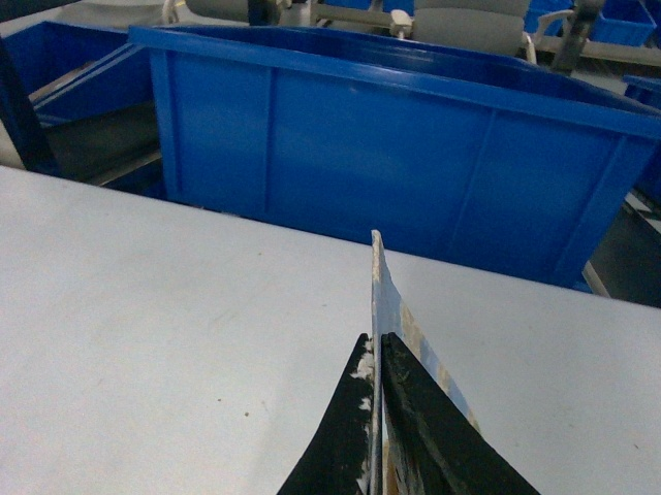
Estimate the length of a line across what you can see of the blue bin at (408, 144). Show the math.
True size ≈ 42.6 cm
Edge pixels: (155, 90), (626, 192)
Apparent size = √((626 − 155)² + (192 − 90)²) = 482 px
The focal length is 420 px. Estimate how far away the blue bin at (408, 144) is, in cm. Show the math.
Distance = focal length × true size ÷ apparent size = 420 × 42.6 ÷ 482 = 37.1 cm
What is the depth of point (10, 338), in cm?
25.0
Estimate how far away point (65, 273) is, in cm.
29.7
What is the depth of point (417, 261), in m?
0.331
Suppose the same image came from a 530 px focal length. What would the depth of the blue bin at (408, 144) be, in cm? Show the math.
Distance = focal length × true size ÷ apparent size = 530 × 42.6 ÷ 482 = 46.8 cm
